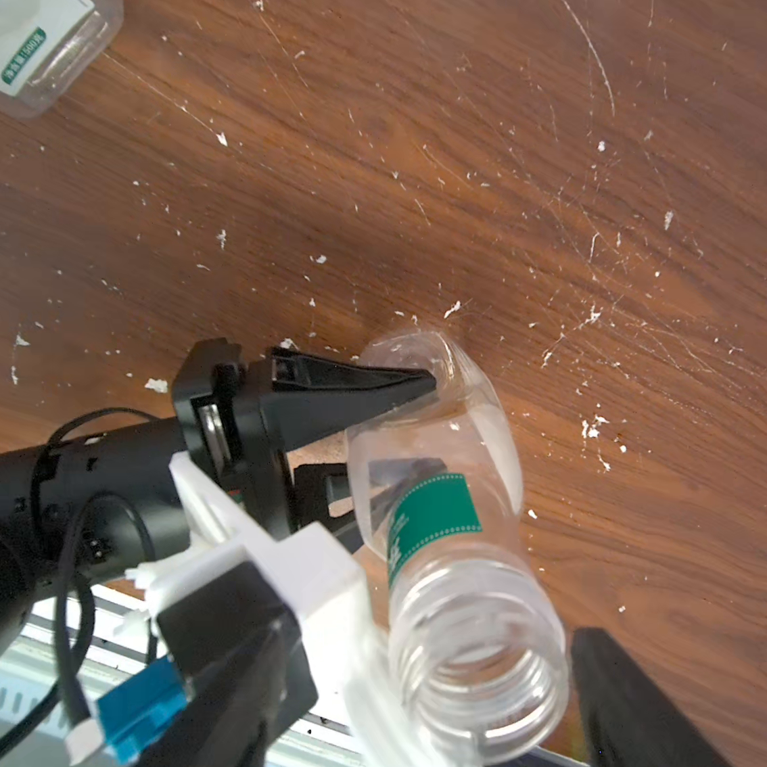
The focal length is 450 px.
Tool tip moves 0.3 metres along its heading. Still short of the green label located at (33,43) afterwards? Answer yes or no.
no
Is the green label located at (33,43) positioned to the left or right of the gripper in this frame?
left
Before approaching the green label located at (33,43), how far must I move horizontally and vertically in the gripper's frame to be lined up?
0.180 metres left; 0.130 metres up
